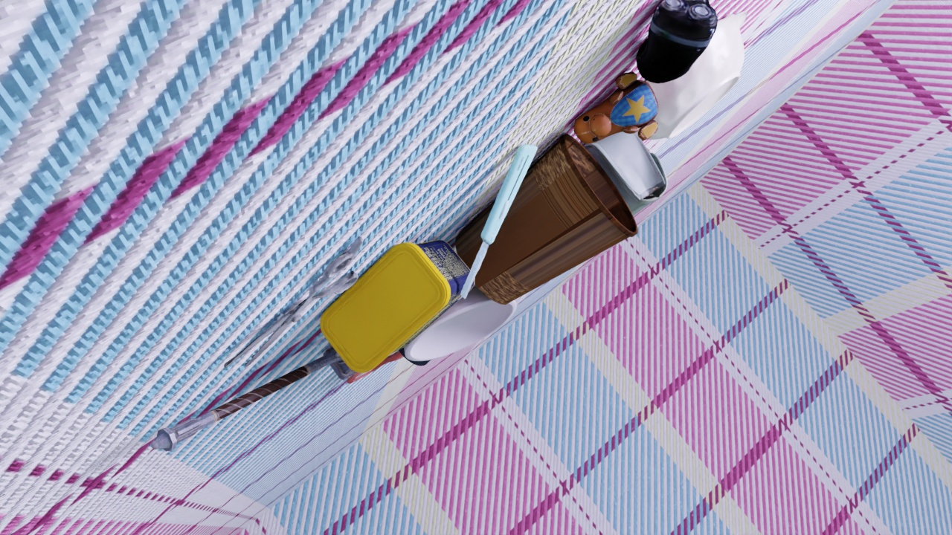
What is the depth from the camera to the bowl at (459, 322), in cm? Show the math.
Edge pixels: (402, 354), (517, 303)
Physical size across the view ≈ 15.4 cm
Apparent size = √((517 - 402)² + (354 - 303)²) = 126 px
Focal length ≈ 680 px
Depth = focal length · physical size / apparent size = 680 · 15.4 / 126 = 83.1 cm
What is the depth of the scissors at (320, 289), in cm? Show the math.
Edge pixels: (229, 365), (362, 238)
Physical size across the view ≈ 15.8 cm
Apparent size = √((362 - 229)² + (365 - 238)²) = 184 px
Depth = focal length · physical size / apparent size = 680 · 15.8 / 184 = 58.4 cm
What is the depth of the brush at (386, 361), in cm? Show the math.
Edge pixels: (345, 381), (401, 353)
Physical size across the view ≈ 9.8 cm
Apparent size = √((401 - 345)² + (381 - 353)²) = 63 px
Depth = focal length · physical size / apparent size = 680 · 9.8 / 63 = 105.8 cm
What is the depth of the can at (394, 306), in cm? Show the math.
Edge pixels: (334, 350), (451, 246)
Physical size across the view ≈ 16.3 cm
Apparent size = √((451 - 334)² + (350 - 246)²) = 157 px
Depth = focal length · physical size / apparent size = 680 · 16.3 / 157 = 70.6 cm
